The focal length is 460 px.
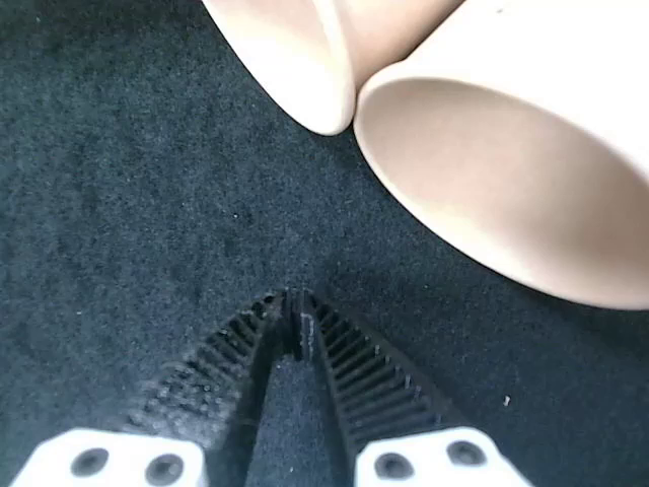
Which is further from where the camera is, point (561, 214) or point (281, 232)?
point (281, 232)

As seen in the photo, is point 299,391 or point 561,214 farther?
point 299,391

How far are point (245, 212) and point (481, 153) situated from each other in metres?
0.08

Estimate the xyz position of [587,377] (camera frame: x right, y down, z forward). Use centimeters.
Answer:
(8.1, 4.2, 13.9)

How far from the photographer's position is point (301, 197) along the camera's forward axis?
157 millimetres

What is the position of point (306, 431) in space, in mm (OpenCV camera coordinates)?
(-4, 64, 152)

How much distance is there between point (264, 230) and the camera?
0.16m

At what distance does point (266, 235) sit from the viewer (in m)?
0.16

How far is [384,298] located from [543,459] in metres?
0.07

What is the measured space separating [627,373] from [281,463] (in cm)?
11.0

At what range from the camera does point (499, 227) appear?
0.13 metres

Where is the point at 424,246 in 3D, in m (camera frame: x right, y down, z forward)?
(0.034, 0.003, 0.149)

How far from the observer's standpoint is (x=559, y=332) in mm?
142

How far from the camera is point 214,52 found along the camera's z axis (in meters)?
0.17

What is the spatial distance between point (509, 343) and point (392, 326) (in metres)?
0.04

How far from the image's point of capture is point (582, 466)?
0.446 ft

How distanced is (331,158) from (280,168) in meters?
0.02

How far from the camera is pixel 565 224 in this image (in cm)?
12.4

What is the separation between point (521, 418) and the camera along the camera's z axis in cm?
14.0
